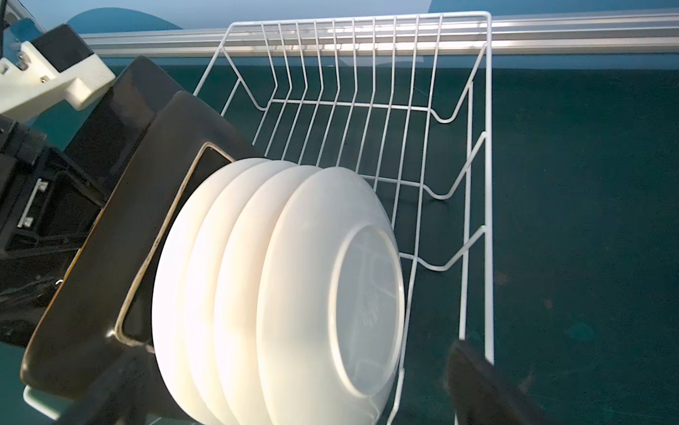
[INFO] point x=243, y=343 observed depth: 0.193 meters
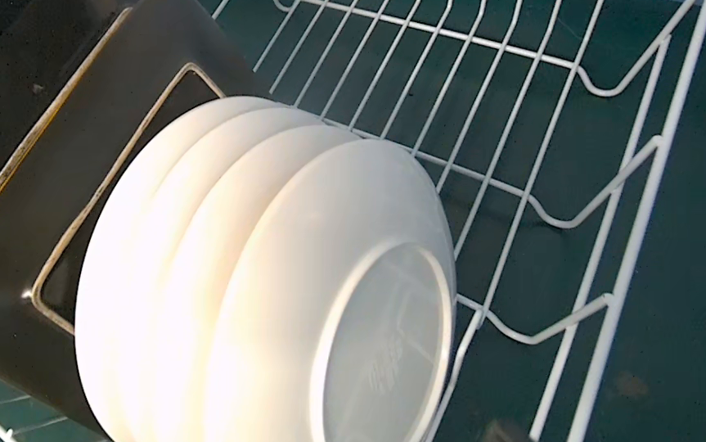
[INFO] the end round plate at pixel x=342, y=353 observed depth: 0.261 meters
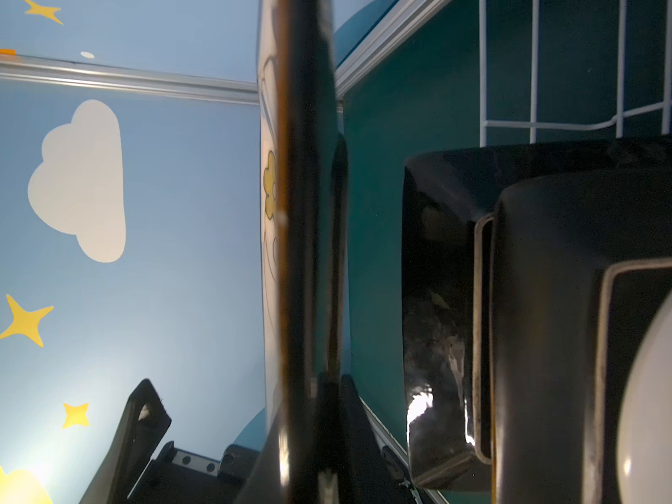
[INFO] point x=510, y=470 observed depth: 0.148 meters
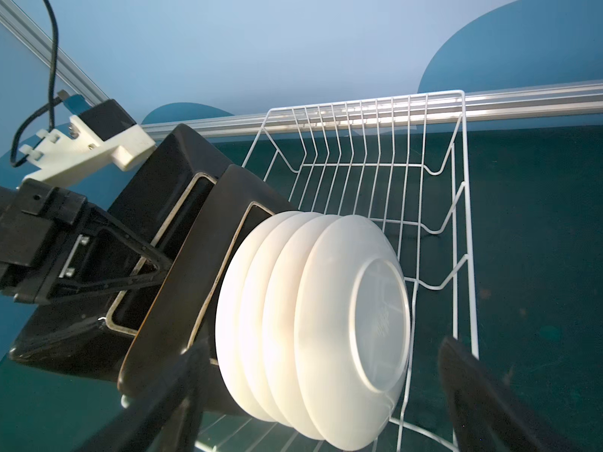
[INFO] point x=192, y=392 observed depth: 0.096 meters
